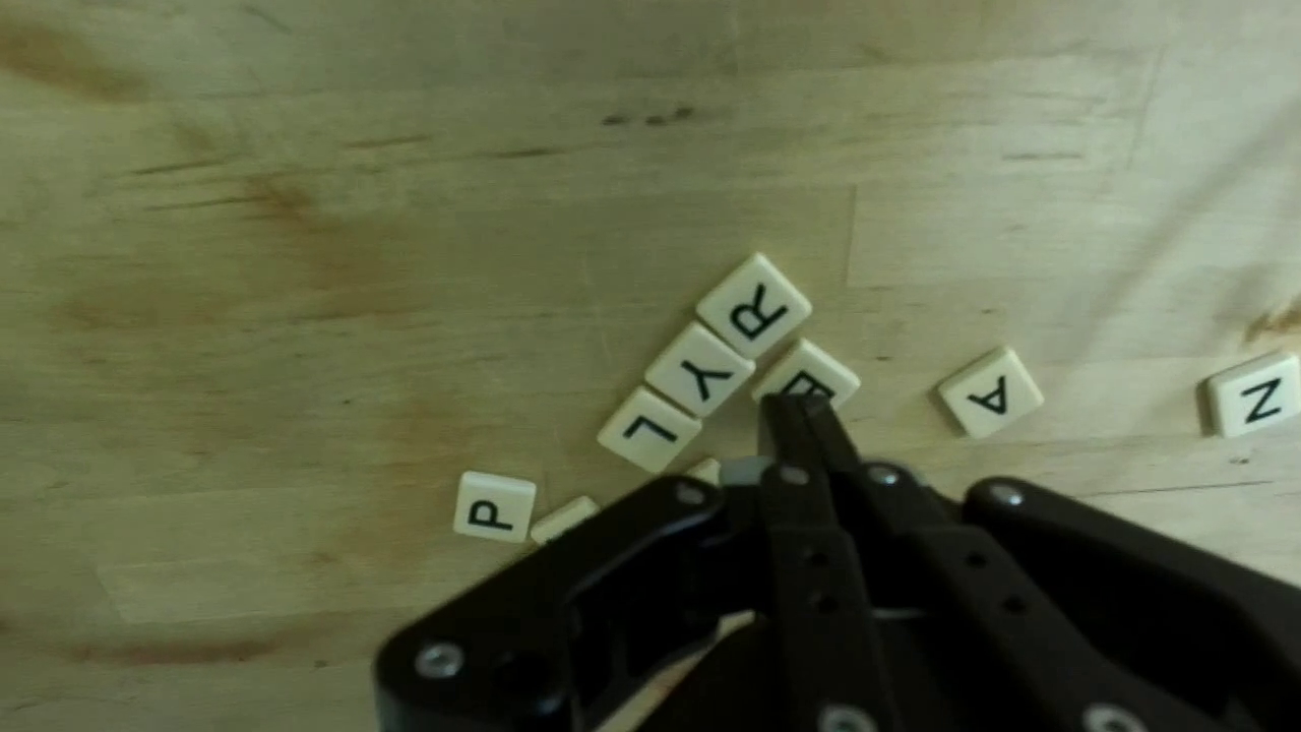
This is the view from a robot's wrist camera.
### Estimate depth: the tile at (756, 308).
It's 16.2 cm away.

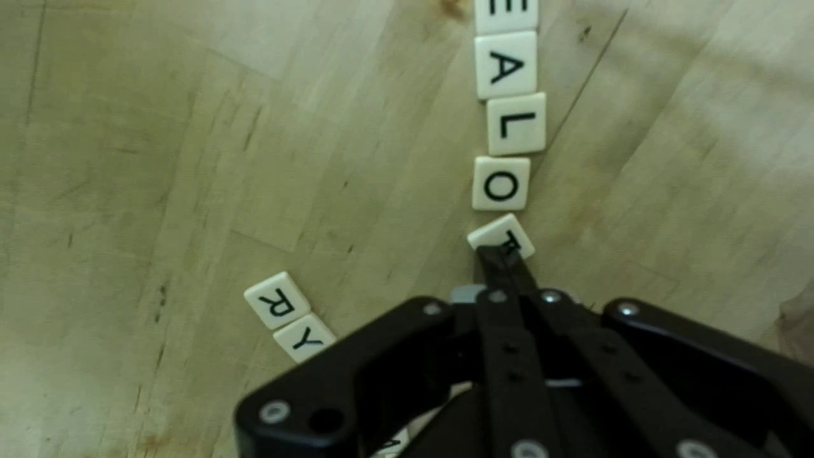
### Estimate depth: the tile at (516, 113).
It's 15.2 cm away.

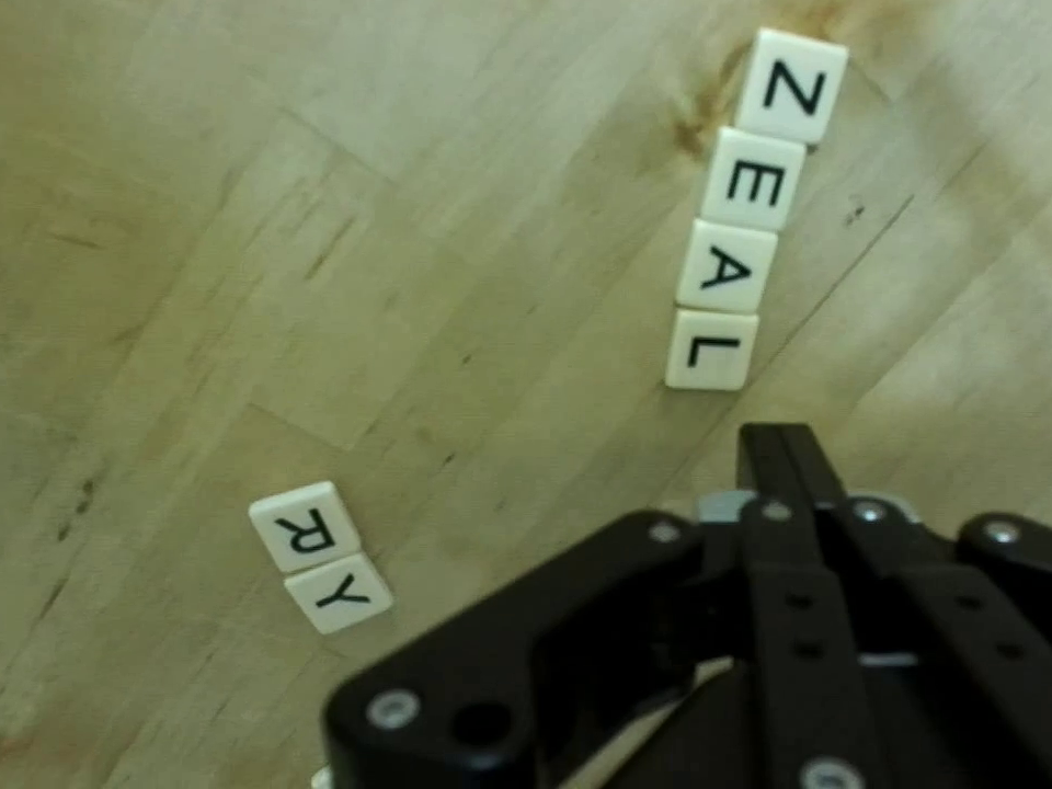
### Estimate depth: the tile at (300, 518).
It's 17.7 cm away.

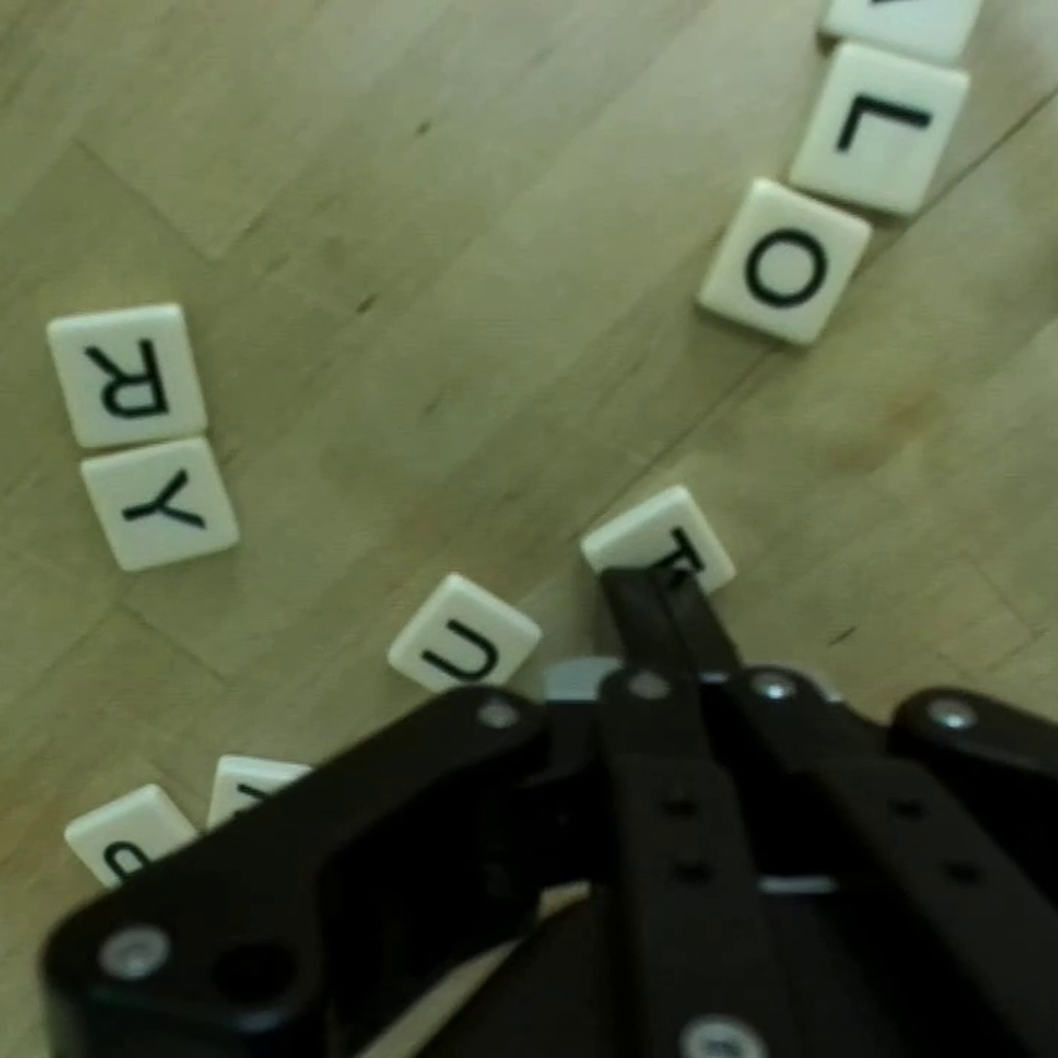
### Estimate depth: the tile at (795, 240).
It's 15.0 cm away.

